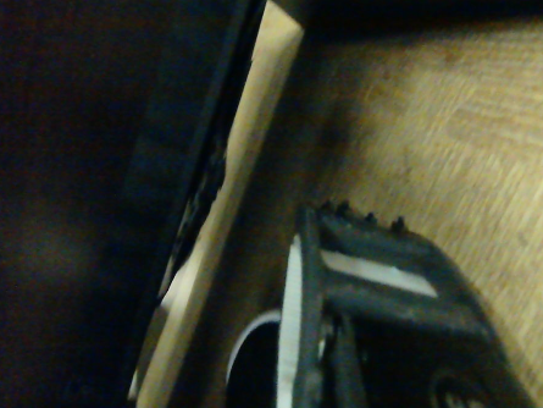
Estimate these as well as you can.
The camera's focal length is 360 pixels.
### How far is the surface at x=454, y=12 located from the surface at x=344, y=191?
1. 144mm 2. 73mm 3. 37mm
2

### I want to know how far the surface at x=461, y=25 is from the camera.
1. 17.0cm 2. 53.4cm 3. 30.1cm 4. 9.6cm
4

